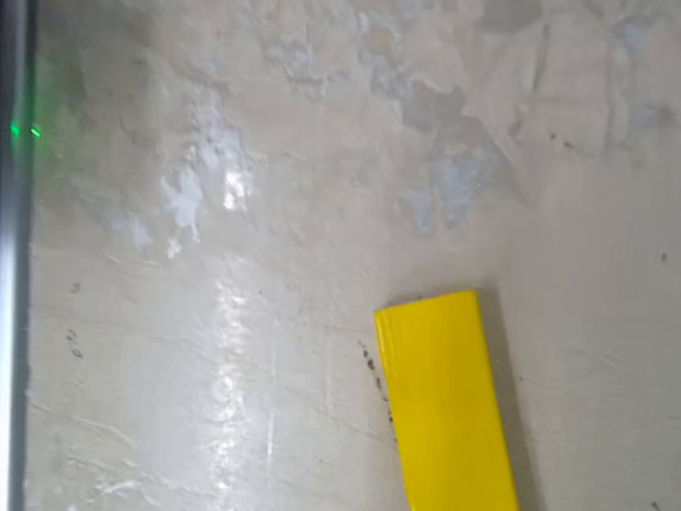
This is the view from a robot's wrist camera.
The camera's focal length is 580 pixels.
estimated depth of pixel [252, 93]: 0.191m
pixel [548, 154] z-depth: 0.174m
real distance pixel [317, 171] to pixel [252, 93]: 0.032m
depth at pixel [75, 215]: 0.199m
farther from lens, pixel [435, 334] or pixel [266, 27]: pixel [266, 27]
